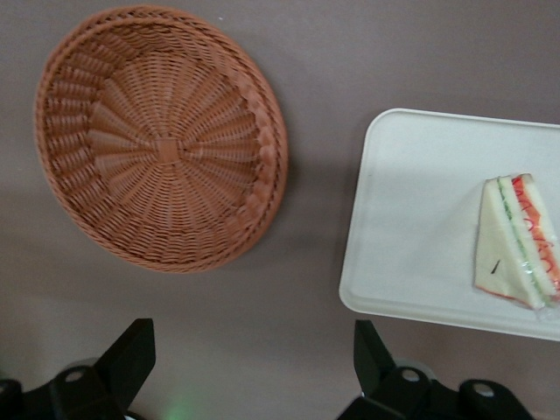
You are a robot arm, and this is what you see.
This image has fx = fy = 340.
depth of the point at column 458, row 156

Looks like 0.385 m.

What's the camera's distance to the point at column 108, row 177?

I'd say 0.436 m.

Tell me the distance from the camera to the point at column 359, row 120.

Maybe 0.387 m.

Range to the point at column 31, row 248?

Roughly 0.504 m.

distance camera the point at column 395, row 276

Close to 0.444 m.

